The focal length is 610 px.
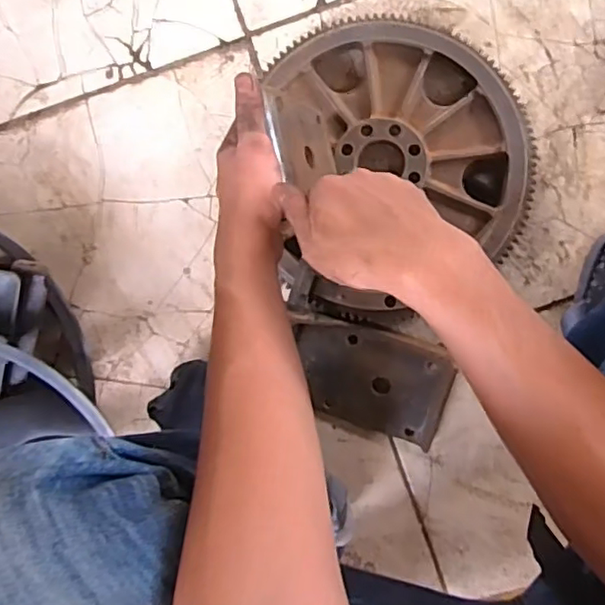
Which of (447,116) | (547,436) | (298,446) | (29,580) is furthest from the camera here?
(447,116)

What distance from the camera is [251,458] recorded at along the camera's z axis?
1.053 ft

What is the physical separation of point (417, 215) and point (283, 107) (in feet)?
0.603

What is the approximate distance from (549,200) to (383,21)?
267mm

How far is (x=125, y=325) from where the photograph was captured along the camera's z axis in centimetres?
72.9

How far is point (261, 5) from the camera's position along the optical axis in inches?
26.61

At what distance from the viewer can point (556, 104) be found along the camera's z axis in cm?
64.2

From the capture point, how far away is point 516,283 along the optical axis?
661 mm

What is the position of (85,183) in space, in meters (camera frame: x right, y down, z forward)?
(-0.243, -0.138, 0.709)

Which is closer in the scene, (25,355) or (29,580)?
(29,580)

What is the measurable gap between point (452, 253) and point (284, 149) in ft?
0.620

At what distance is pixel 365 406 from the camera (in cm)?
69.2

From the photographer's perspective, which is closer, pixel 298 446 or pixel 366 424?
pixel 298 446

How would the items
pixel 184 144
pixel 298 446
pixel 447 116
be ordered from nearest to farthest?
pixel 298 446, pixel 447 116, pixel 184 144

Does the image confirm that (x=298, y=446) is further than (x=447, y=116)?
No

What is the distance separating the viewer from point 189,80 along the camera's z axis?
69.5 cm

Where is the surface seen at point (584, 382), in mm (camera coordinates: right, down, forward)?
(140, 39, 300)

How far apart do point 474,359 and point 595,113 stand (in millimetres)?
463

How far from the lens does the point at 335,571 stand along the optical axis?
31.2 centimetres

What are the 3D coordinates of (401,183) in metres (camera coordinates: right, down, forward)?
(0.062, -0.075, 0.374)

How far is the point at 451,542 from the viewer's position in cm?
69.2

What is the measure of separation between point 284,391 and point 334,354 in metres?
0.320

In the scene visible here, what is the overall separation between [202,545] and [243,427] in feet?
0.192
